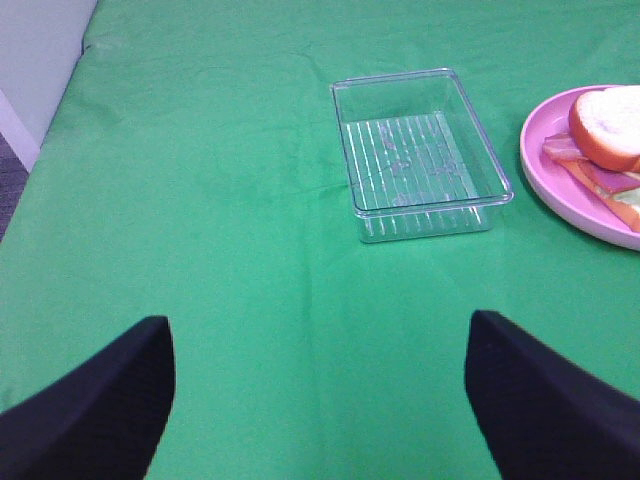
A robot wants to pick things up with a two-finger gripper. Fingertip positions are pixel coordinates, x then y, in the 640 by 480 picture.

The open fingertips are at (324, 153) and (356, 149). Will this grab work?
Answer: Yes

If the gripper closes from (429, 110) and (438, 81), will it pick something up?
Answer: Yes

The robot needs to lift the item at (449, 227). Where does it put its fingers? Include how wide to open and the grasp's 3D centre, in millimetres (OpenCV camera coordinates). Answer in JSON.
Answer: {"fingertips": [[443, 144], [491, 133]], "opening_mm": 52, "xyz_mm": [151, -80, 500]}

